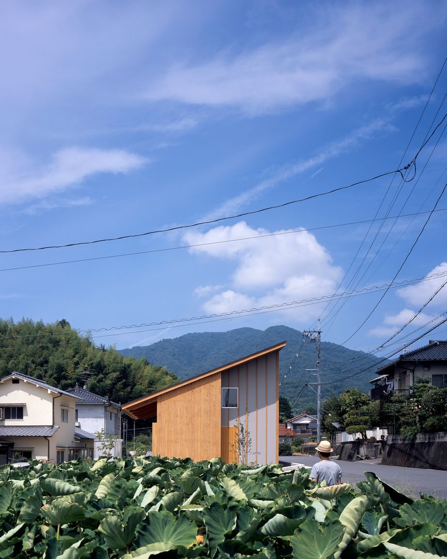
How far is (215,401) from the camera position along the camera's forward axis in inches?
641

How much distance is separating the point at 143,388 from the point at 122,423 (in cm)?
538

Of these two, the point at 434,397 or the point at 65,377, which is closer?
the point at 434,397

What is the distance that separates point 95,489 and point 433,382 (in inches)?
1611

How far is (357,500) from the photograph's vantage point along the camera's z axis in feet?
6.54

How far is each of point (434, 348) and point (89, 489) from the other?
42.8 meters

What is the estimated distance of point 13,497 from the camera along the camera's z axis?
278cm

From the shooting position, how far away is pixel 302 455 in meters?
58.6

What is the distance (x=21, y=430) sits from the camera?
40781mm

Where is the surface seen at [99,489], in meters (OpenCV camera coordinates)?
(-0.63, 1.07, 2.93)

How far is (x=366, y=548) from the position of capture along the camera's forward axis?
175 centimetres

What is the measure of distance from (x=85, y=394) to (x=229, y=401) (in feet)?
135

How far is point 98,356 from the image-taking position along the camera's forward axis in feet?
239

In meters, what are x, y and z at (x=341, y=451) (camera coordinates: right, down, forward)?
(9.94, 14.46, 48.09)

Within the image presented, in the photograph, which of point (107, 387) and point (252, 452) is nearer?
point (252, 452)

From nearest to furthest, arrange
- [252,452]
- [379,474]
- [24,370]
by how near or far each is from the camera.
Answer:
[252,452] < [379,474] < [24,370]

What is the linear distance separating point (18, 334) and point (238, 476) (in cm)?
7289

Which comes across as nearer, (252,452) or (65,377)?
(252,452)

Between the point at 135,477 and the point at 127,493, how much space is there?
103 centimetres

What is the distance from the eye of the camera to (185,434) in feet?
53.6

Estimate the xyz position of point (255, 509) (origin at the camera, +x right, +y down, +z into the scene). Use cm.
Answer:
(13, 96, 238)

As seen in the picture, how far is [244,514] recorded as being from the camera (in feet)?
6.52

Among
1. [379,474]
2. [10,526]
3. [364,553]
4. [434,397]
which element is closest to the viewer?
[364,553]
